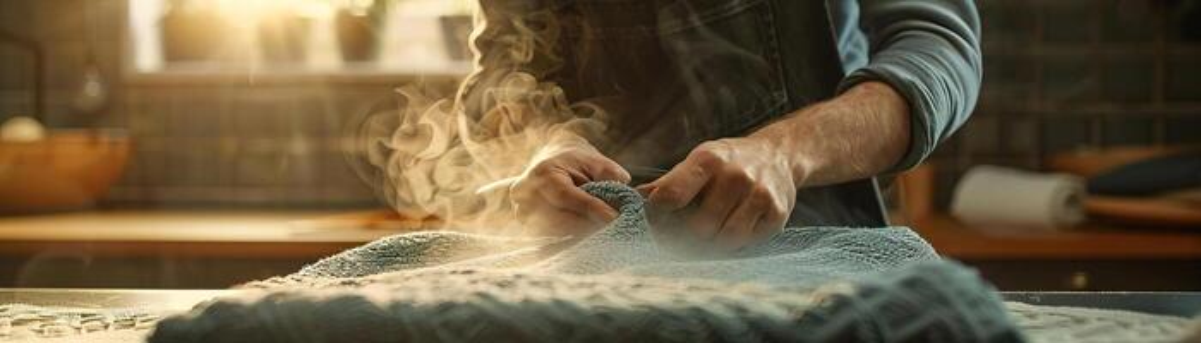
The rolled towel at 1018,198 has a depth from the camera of 2.7 m.
